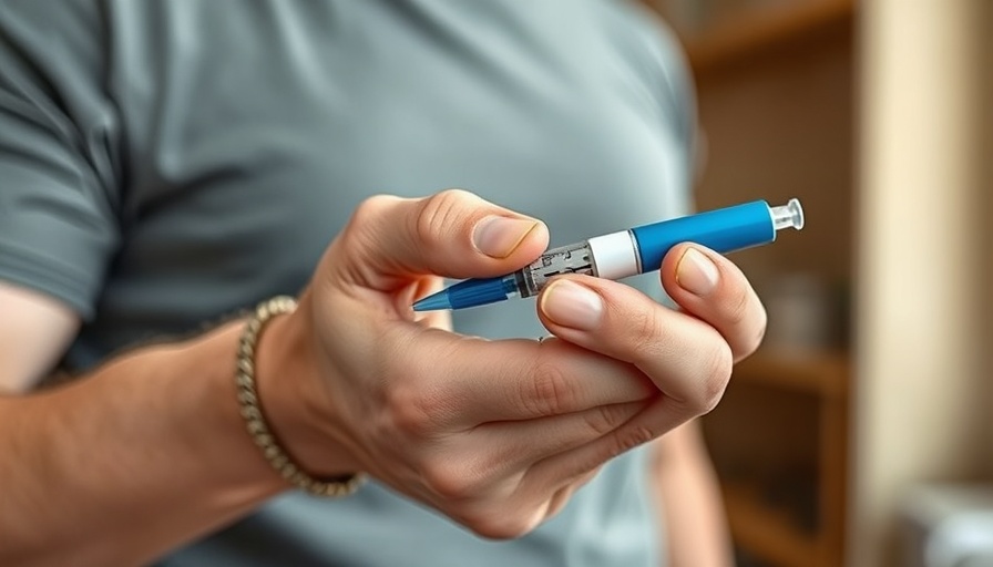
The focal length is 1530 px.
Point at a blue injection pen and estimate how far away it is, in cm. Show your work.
Position in the image: (626, 253)
Edge pixels: (413, 306), (802, 209)
Span in pixels = sqrt((802 - 413)**2 + (306 - 209)**2) = 401 px
True span ~ 13.0 cm
Depth = focal length * true span / span in pixels = 1530 * 13.0 / 401 = 49.6 cm
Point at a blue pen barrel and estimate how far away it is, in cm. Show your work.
Position in the image: (707, 232)
Edge pixels: (637, 244), (771, 219)
Span in pixels = sqrt((771 - 637)**2 + (244 - 219)**2) = 136 px
True span ~ 4.4 cm
Depth = focal length * true span / span in pixels = 1530 * 4.4 / 136 = 49.5 cm
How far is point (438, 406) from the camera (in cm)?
49.8
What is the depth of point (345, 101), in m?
0.686
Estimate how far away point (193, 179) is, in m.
0.664
